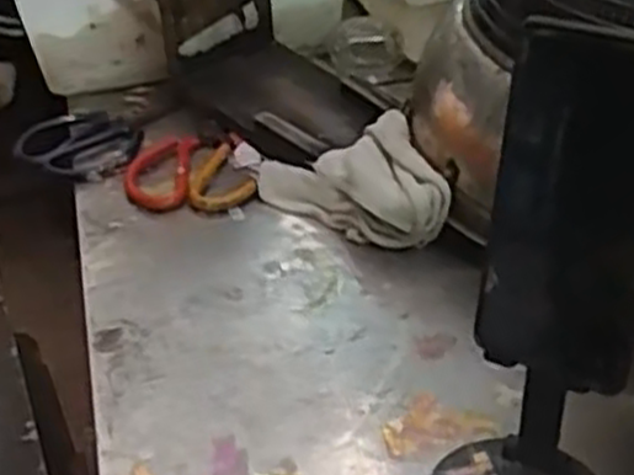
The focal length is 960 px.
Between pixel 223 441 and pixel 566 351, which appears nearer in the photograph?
pixel 566 351

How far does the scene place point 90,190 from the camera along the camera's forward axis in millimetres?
768

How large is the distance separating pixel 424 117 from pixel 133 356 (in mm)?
281

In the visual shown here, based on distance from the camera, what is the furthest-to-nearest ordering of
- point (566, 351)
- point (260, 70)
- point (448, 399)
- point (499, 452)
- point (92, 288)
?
point (260, 70) → point (92, 288) → point (448, 399) → point (499, 452) → point (566, 351)

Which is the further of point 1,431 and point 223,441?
point 1,431

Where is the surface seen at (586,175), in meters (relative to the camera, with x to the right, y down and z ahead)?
(0.121, -0.028, 0.426)

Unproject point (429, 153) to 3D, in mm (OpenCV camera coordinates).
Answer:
(82, -62, 704)

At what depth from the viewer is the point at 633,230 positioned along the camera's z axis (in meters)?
0.418

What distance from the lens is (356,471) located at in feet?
1.709

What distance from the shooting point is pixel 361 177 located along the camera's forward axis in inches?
28.33

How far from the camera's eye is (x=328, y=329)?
2.071 feet

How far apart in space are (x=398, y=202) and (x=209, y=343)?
0.573ft

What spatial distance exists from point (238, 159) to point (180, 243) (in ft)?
0.309

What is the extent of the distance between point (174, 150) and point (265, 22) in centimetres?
16.9

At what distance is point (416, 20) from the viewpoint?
1061 mm

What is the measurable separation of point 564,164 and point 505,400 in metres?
0.187

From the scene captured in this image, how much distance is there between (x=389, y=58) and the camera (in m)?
0.937

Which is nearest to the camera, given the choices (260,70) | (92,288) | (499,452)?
(499,452)

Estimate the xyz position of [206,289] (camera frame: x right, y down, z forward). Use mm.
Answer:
(-77, 36, 664)

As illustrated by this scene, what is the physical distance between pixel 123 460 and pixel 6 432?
179 mm

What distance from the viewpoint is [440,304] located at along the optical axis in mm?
643

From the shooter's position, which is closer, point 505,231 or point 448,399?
point 505,231

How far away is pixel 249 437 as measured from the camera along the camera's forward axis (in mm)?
546
